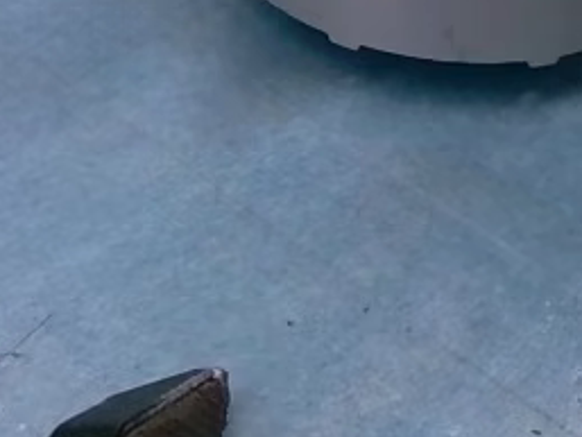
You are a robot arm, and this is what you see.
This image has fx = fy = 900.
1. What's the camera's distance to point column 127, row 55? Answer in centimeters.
Around 15.7 cm.
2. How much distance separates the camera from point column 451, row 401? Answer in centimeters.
That's 11.2 cm.
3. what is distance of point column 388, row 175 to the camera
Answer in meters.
0.140 m, roughly.
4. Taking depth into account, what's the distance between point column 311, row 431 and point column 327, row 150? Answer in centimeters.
I get 5.0 cm.
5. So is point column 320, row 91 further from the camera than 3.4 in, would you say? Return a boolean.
true
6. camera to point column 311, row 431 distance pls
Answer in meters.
It's 0.108 m away.
